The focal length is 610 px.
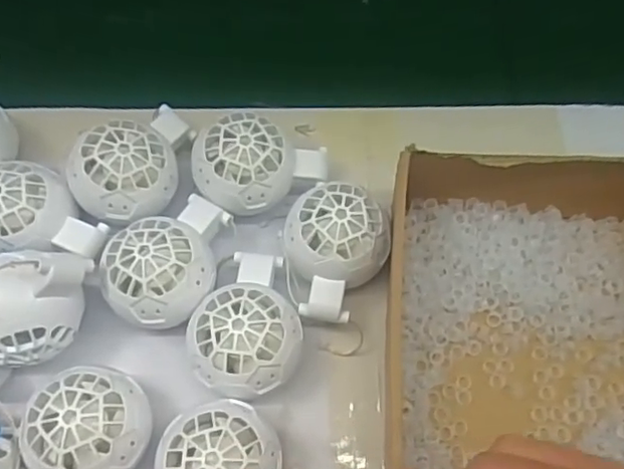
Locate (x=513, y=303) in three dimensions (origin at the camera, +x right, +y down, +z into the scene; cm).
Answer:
(12.4, 4.3, 37.1)

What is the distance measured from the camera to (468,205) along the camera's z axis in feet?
1.280

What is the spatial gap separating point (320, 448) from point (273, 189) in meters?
0.154

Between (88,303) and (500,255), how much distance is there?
0.250 metres

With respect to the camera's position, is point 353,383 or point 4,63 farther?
point 4,63

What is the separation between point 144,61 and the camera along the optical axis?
19.93 inches

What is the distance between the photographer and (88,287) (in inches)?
14.32

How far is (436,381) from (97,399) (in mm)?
186

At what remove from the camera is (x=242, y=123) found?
1.198 ft

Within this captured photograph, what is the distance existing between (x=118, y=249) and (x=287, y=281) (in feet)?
0.317

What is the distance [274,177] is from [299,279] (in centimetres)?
6.3

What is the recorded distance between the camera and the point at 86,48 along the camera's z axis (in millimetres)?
491

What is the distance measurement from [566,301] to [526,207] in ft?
0.215

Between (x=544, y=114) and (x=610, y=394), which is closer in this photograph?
(x=610, y=394)

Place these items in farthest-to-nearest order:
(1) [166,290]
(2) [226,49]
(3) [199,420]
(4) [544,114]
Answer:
(2) [226,49], (4) [544,114], (1) [166,290], (3) [199,420]

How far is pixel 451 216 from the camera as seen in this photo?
386 millimetres

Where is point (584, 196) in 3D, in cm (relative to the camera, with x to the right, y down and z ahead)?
(17.3, -2.4, 38.4)

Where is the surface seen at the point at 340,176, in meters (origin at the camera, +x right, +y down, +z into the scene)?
(0.019, -0.039, 0.416)

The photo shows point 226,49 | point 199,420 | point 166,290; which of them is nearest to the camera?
point 199,420

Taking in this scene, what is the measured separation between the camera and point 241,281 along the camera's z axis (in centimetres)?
35.4

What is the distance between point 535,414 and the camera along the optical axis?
1.151 feet

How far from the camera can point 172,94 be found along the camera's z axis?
51.6 centimetres

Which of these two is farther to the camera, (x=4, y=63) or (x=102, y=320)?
(x=4, y=63)
